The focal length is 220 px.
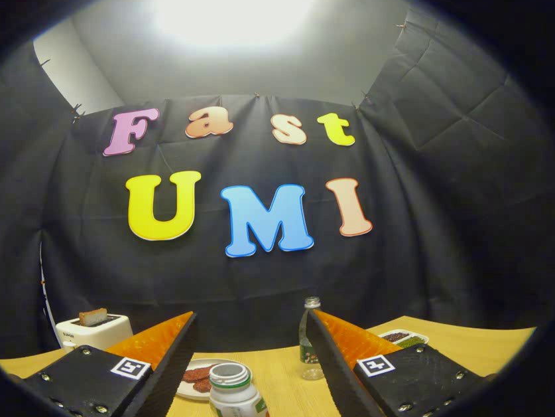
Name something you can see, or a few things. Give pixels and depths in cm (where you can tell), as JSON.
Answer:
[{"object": "clear plastic bottle", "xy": [307, 354]}, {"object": "wooden table", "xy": [289, 386], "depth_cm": 27.0}, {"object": "white toaster", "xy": [93, 329], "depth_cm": 23.1}, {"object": "white plate", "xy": [196, 379]}, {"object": "small white bottle", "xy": [237, 406]}]

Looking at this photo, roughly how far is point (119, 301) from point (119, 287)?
0.181 feet

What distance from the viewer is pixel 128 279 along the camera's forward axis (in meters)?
0.536

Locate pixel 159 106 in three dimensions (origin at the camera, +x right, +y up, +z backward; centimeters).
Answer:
(-50.5, 54.1, -76.9)

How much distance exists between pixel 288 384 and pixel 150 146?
93.5 centimetres

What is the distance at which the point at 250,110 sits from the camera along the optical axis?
32.47 inches

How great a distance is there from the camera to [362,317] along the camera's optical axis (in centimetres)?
64.7

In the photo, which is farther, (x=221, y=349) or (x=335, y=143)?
(x=335, y=143)

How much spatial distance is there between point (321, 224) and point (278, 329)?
1.378 ft

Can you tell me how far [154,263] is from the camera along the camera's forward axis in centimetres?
57.5

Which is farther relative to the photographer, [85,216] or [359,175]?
[359,175]

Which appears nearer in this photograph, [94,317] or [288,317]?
[94,317]

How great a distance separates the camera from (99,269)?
0.520 m

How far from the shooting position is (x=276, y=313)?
59.7 centimetres

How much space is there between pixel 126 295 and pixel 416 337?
0.844 metres

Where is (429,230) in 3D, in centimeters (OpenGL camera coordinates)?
(59.2, -8.0, -69.1)

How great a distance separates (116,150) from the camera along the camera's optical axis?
0.670m

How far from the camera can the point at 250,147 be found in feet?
2.497
